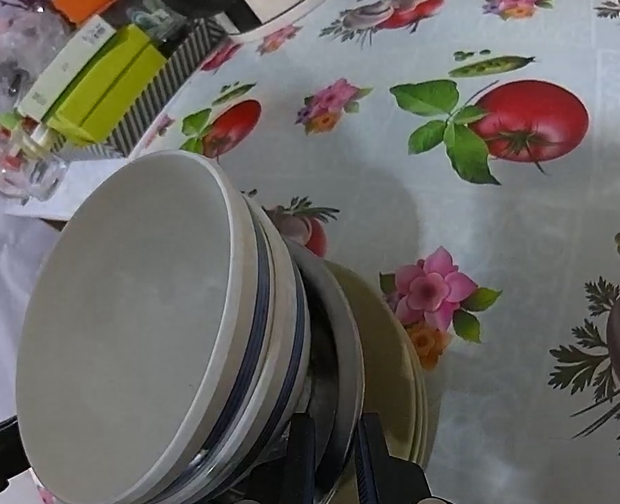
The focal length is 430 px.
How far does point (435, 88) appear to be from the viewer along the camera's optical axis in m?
0.252

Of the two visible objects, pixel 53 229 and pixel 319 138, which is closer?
pixel 319 138

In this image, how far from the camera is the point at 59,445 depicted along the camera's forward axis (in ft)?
0.378

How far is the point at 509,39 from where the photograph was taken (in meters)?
0.244

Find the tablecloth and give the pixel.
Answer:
[570, 260]

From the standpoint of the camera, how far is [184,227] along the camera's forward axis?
5.76 inches

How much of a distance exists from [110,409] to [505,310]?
160 millimetres

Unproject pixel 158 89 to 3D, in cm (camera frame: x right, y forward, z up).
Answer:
(-18.6, 48.4, 20.6)

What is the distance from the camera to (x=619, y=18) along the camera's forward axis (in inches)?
8.08

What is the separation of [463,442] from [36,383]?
0.165m

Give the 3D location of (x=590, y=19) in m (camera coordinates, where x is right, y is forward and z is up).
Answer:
(0.187, 0.217, 0.169)

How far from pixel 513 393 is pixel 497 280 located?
0.050 metres

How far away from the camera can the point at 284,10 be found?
41.1 centimetres

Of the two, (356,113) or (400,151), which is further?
(356,113)

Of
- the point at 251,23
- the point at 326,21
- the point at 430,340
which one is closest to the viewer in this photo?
the point at 430,340

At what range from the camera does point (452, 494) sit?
0.137 meters

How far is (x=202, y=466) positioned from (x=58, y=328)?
96 millimetres

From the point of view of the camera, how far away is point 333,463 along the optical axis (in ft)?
0.354
